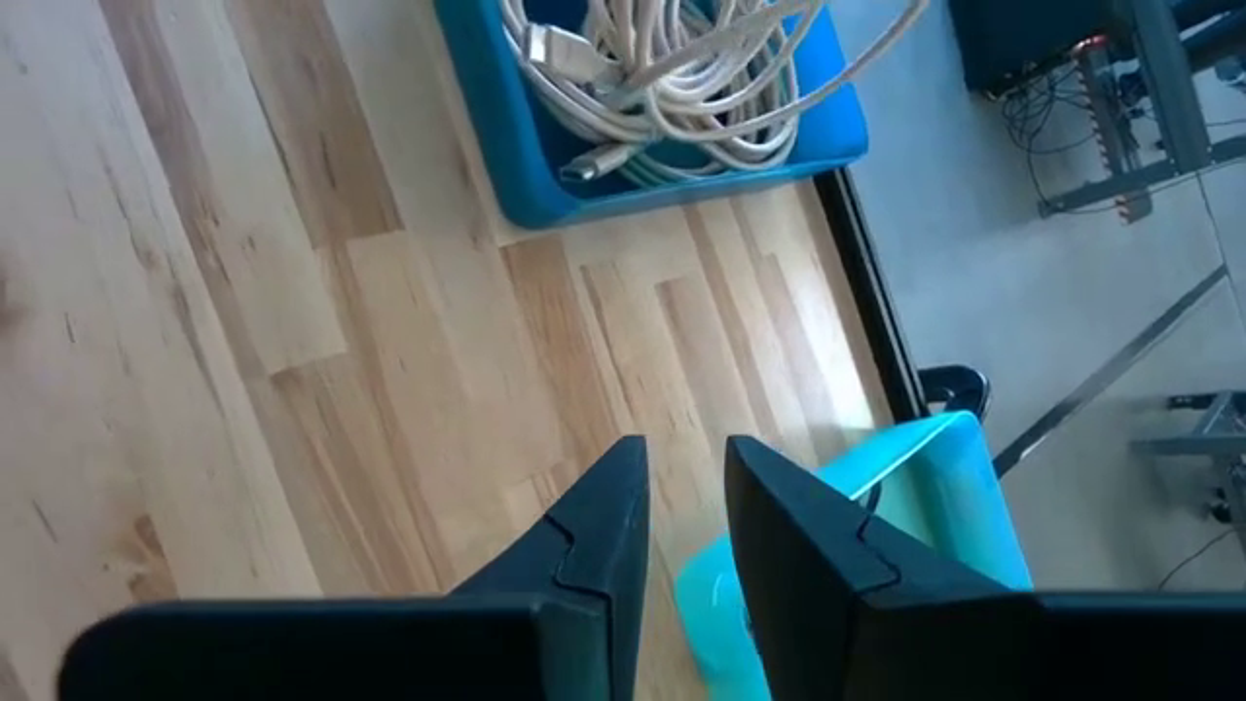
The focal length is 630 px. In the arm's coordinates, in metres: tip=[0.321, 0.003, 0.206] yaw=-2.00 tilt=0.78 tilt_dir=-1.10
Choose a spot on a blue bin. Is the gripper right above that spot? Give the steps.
Blue bin: pixel (530, 147)
Spot straight below the gripper: (410, 479)
Gap right in the picture ≈ 0.030 m
Gap up in the picture ≈ 0.150 m
Picture right, in the arm's axes = (cos(yaw), sin(yaw)) = (cos(-2.00), sin(-2.00)) = (-0.416, -0.909)
Picture up, in the arm's axes = (-sin(yaw), cos(yaw)) = (0.909, -0.416)
Move = gap right × picture right + gap up × picture up = 0.030 × (-0.416, -0.909) + 0.150 × (0.909, -0.416) = (0.124, -0.090) m
Goal = tip + move = (0.321, 0.003) + (0.124, -0.090) = (0.445, -0.087) m
Length of the move = √(0.124² + (-0.090)²) = 0.153 m
Lined up (within 0.02 m)? 0.153 ≥ 0.02, so no
